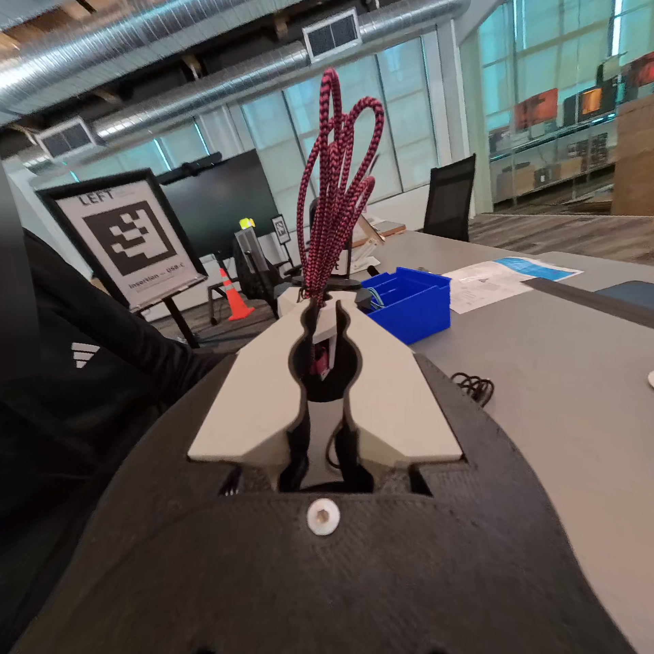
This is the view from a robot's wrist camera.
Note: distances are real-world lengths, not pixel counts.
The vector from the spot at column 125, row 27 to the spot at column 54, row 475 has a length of 145.2in.
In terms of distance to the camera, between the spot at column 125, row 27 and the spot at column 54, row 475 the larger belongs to the spot at column 125, row 27.
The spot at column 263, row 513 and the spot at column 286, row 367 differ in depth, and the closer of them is the spot at column 263, row 513.
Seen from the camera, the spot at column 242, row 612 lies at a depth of 1.5in.
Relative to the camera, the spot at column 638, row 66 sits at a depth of 142.9in.
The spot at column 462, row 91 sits 160.7in from the camera.
